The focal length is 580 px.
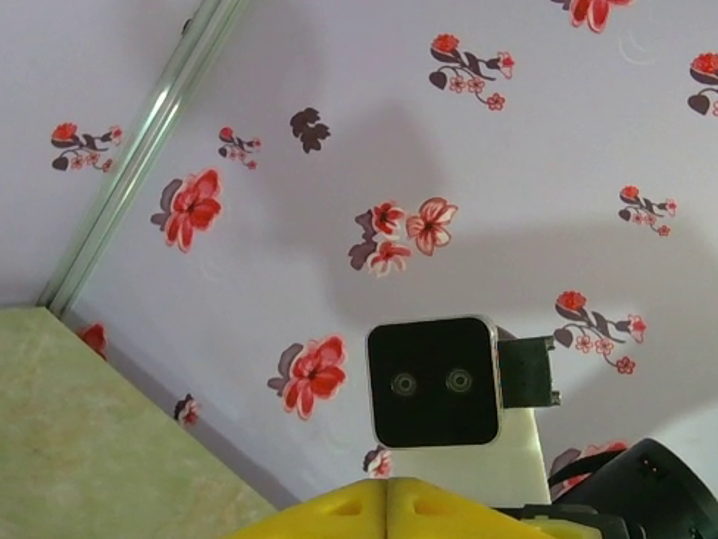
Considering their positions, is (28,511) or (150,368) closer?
(28,511)

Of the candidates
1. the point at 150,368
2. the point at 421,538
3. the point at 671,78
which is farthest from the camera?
the point at 150,368

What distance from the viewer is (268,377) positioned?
0.761 metres

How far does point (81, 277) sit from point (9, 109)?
0.891ft

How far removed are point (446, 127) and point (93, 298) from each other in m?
0.543

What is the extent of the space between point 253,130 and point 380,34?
0.202 metres

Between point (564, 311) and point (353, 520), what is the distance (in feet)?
2.101

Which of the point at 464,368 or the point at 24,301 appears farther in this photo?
the point at 24,301

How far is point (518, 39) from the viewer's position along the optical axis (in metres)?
0.684

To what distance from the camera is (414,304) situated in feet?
2.327

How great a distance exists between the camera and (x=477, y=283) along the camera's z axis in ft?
2.274

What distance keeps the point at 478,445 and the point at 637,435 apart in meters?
0.567

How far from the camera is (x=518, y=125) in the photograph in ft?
2.241

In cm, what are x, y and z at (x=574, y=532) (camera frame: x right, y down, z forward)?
(5.2, 6.4, 13.6)

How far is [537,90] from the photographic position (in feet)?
2.225

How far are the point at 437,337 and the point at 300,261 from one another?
57.9cm

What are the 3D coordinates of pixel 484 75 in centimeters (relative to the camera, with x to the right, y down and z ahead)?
(15.1, -23.1, 69.4)

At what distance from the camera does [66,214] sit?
76.9cm

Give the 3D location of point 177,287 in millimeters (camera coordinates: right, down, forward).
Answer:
(-247, 26, 797)

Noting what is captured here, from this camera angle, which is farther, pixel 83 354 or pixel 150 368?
pixel 150 368

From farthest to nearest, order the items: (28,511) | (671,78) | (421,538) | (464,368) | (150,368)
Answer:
(150,368), (671,78), (28,511), (464,368), (421,538)

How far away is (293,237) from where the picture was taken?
75.4 cm

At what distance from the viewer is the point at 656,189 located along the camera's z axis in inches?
25.29
